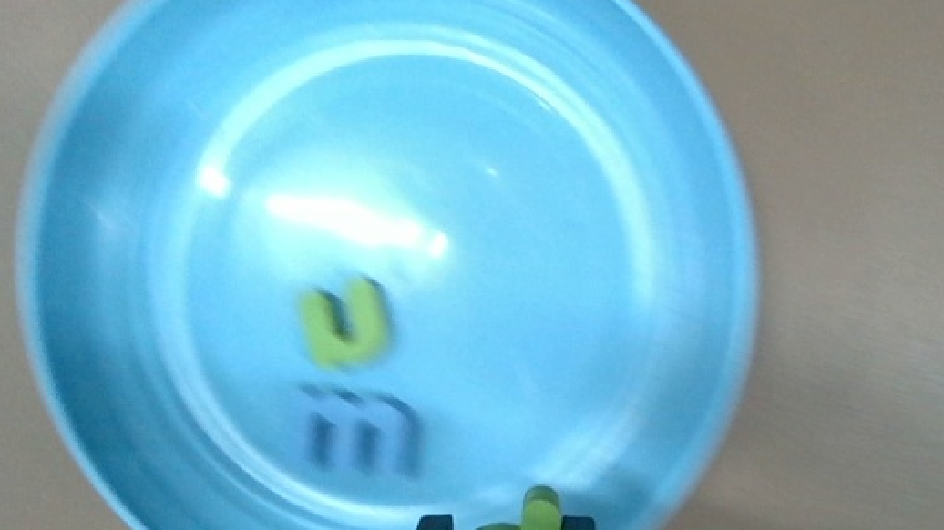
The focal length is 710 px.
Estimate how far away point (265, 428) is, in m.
0.21
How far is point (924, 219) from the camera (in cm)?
22.0
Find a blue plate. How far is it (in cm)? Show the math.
Position in the image: (562, 91)
Edge pixels: (24, 317), (745, 190)
Span in the image = √((745 - 24)² + (317 - 190)²) = 732 px
True span ≈ 19.9 cm
Depth = focal length · true span / span in the image = 710 · 19.9 / 732 = 19.3 cm
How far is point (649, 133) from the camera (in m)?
0.20
